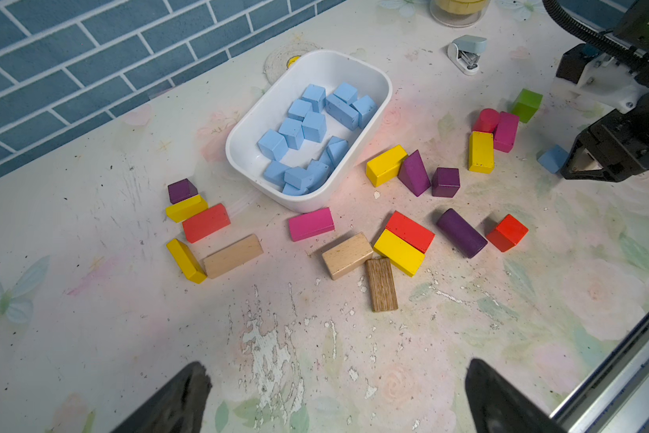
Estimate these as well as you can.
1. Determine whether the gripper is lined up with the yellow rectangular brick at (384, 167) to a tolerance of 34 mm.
No
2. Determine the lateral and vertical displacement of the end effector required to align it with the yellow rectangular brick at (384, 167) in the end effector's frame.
70 mm to the right; 28 mm down
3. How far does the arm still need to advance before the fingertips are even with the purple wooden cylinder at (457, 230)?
224 mm
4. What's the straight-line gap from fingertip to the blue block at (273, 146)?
345 mm
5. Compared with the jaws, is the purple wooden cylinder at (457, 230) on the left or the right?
Right
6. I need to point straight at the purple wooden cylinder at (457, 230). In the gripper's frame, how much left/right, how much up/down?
154 mm to the right; 80 mm down
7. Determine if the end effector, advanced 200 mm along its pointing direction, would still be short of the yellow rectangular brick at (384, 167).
Yes
